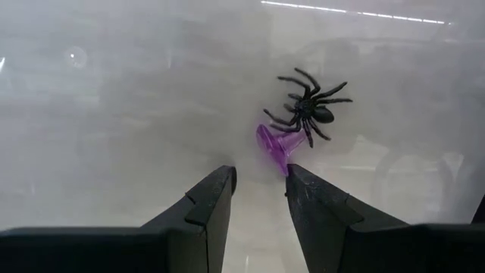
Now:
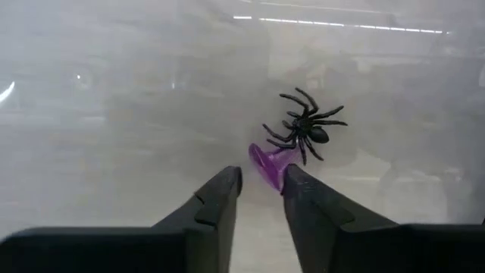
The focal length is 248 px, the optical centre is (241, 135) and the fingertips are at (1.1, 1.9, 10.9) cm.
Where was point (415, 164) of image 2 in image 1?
[415, 149]
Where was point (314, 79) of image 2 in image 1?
[315, 62]
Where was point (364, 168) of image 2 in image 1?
[364, 152]
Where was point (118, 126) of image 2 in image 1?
[113, 108]
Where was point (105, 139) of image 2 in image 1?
[100, 122]
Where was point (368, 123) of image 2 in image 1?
[370, 105]
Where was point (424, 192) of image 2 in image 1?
[423, 178]
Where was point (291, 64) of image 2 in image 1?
[291, 44]
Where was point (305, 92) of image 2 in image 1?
[305, 71]
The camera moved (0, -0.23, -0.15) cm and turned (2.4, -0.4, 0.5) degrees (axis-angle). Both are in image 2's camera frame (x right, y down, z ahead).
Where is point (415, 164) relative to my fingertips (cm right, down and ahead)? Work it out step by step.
In image 1: (415, 149)
Lens distortion: small
With the camera's turn undone = (415, 149) rotated by (-2.4, 0.4, -0.5) degrees = (418, 158)
Disparity in y = 158 - 164 = -6 px, too small to triangulate
Depth by eye: about 10.6 cm
Right of the camera: about 7.6 cm
Down from the camera: about 1.2 cm
Offset = (right, down, depth) - fingertips = (7.6, 1.2, 10.6) - (1.1, 1.9, 10.9) = (6.5, -0.7, -0.3) cm
Between the fingers? no
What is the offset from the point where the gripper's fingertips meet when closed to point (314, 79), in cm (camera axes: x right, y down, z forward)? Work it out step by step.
In image 1: (315, 62)
Lens distortion: small
With the camera's turn undone = (315, 62) rotated by (-2.4, 0.4, -0.5) degrees = (315, 72)
Disparity in y = 72 - 79 = -7 px, too small to triangulate
Depth by eye: about 9.2 cm
Right of the camera = (x - centre x) * depth / focal length = (314 - 241) * 9.2 / 248 = 2.7 cm
Down from the camera = (y - centre y) * depth / focal length = (79 - 135) * 9.2 / 248 = -2.1 cm
Offset = (right, down, depth) - fingertips = (2.7, -2.1, 9.2) - (1.1, 1.9, 10.9) = (1.6, -4.0, -1.7) cm
Between the fingers? no
